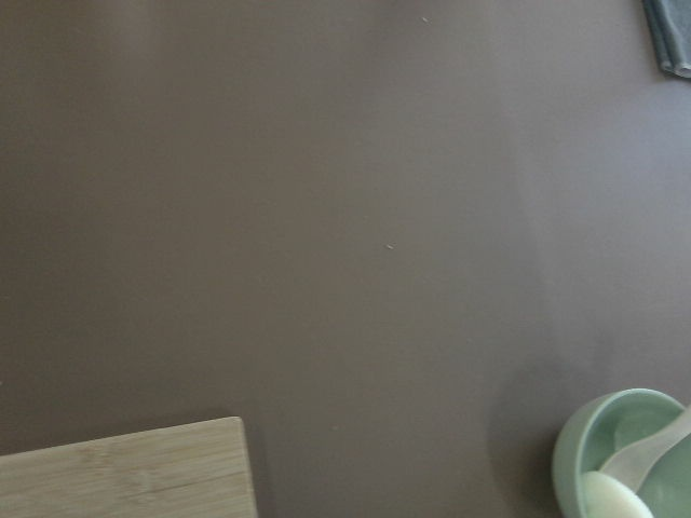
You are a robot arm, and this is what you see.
what depth is the surface at (347, 107) at

0.413 meters

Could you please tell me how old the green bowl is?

Sorry, the photo can't show its age.

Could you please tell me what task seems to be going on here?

No task is clearly under way; the photo just shows a few still items on a brown surface.

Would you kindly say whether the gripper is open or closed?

Can't tell; no gripper is visible.

